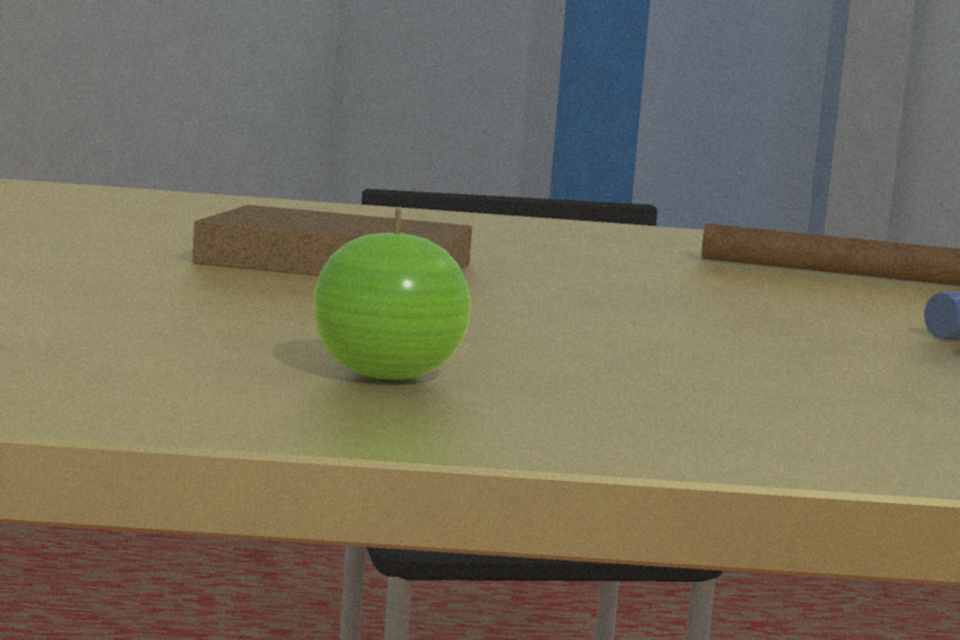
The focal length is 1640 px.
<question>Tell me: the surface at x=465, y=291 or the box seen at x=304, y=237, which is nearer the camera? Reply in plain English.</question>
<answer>Out of the surface at x=465, y=291 and the box seen at x=304, y=237, closest to the camera is the surface at x=465, y=291.</answer>
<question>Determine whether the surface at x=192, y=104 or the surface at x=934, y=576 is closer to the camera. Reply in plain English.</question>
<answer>Of the surface at x=192, y=104 and the surface at x=934, y=576, the camera is closer to the surface at x=934, y=576.</answer>
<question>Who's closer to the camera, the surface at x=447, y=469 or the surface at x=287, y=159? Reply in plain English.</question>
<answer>From the camera's viewpoint, the closer of the surface at x=447, y=469 and the surface at x=287, y=159 is the surface at x=447, y=469.</answer>
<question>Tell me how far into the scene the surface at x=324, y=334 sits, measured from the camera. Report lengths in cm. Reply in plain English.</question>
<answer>The range from the camera to the surface at x=324, y=334 is 65.7 centimeters.</answer>
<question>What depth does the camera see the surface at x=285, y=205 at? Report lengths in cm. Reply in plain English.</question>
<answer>In this image, the depth of the surface at x=285, y=205 is roughly 127.2 centimeters.</answer>
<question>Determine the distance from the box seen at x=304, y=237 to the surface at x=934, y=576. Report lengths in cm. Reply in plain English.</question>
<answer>The box seen at x=304, y=237 and the surface at x=934, y=576 sit about 47.1 centimeters from each other.</answer>
